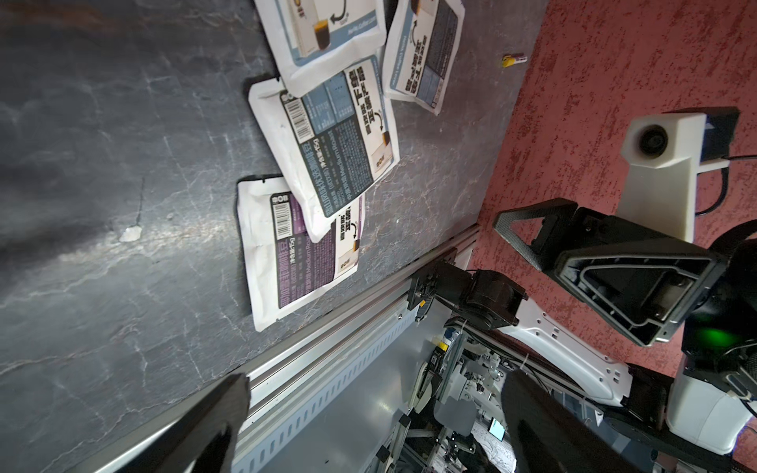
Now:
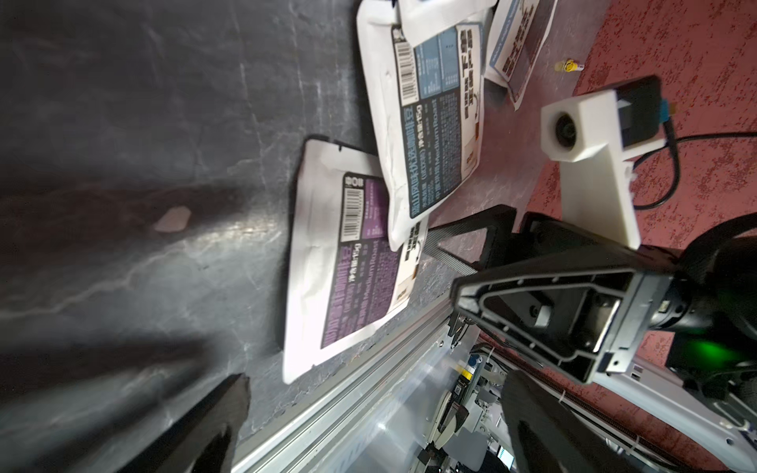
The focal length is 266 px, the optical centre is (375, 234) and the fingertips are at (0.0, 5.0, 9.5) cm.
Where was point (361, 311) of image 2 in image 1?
[306, 280]
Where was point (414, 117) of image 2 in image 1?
[312, 148]
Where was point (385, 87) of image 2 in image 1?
[282, 135]
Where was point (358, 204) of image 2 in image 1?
[286, 212]
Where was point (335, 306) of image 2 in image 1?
[283, 280]
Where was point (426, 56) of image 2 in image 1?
[316, 103]
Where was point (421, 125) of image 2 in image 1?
[320, 152]
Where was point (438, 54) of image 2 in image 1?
[327, 98]
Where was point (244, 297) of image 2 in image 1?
[190, 280]
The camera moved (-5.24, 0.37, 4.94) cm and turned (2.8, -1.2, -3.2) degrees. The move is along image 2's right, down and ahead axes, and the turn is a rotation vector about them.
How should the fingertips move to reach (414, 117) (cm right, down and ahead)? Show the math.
In image 1: (312, 148)
Lens distortion: small
With the camera's turn undone = (312, 148) rotated by (-2.8, 1.2, 3.2) degrees = (323, 159)
Disparity in x = 323 − 414 = -91 px
Pixels from centre = 323 − 375 = -52 px
Depth = (focal length × move right − pixels from centre × move ahead) ÷ disparity = (266 × (-5.24) − (-52) × 4.94) ÷ (-91) = (-1393.84 − (-256.88)) ÷ (-91) = -1136.96 ÷ (-91) = 12.5 cm
Right of the camera ≈ 1.8 cm
Down from the camera ≈ -5.1 cm
Offset = (right, down, depth) − fingertips = (1.8, -5.1, 12.5) − (0.0, 5.0, 9.5) = (1.8, -10.1, 3.0) cm
Between the fingers? no
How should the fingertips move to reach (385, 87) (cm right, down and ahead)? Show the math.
In image 1: (282, 135)
Lens distortion: small
With the camera's turn undone = (282, 135) rotated by (-2.8, 1.2, 3.2) degrees = (295, 145)
Disparity in x = 295 − 385 = -90 px
Pixels from centre = 295 − 375 = -80 px
Depth = (focal length × move right − pixels from centre × move ahead) ÷ disparity = (266 × (-5.24) − (-80) × 4.94) ÷ (-90) = (-1393.84 − (-395.2)) ÷ (-90) = -998.64 ÷ (-90) = 11.1 cm
Right of the camera ≈ 0.4 cm
Down from the camera ≈ -5.7 cm
Offset = (right, down, depth) − fingertips = (0.4, -5.7, 11.1) − (0.0, 5.0, 9.5) = (0.4, -10.7, 1.6) cm
Between the fingers? no
